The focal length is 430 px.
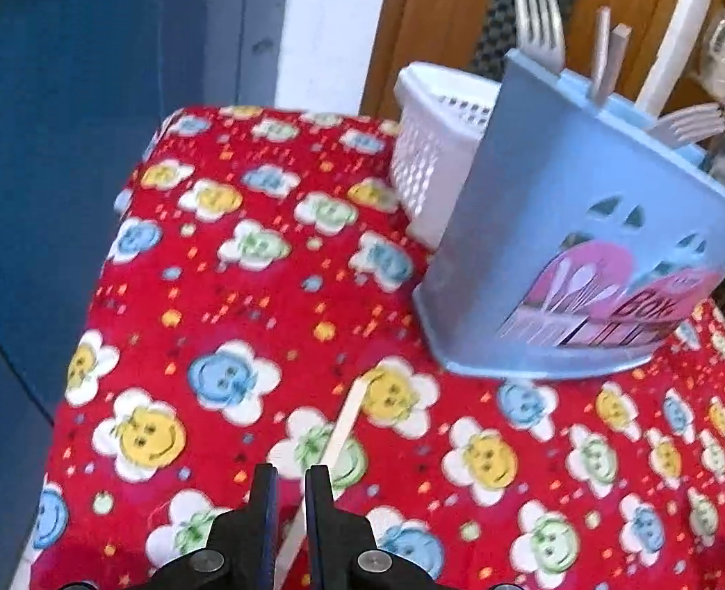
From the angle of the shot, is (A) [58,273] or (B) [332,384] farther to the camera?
(A) [58,273]

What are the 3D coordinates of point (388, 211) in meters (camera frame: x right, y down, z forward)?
(0.018, -0.057, 0.291)

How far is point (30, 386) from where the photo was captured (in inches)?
18.19

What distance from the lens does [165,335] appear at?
0.604 feet

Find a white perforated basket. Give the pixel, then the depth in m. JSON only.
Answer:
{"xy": [436, 147], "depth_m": 0.238}

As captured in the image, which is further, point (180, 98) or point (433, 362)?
point (180, 98)

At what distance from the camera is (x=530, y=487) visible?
176 mm

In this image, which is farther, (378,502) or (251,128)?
(251,128)

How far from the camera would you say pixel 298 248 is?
24.4 centimetres

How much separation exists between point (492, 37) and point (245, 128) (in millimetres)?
1169

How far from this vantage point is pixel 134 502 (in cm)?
13.0

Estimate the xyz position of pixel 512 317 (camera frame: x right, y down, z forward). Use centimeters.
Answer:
(6.6, 0.8, 18.1)

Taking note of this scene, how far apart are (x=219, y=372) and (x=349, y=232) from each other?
12.7cm

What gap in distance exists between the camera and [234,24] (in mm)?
834

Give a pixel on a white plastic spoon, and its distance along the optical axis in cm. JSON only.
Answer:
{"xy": [346, 426], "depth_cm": 17.5}

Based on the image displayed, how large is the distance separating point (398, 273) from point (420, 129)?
9.1 cm

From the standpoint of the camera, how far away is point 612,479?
0.618ft

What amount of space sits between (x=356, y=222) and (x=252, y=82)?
1053 millimetres

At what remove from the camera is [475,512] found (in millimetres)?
162
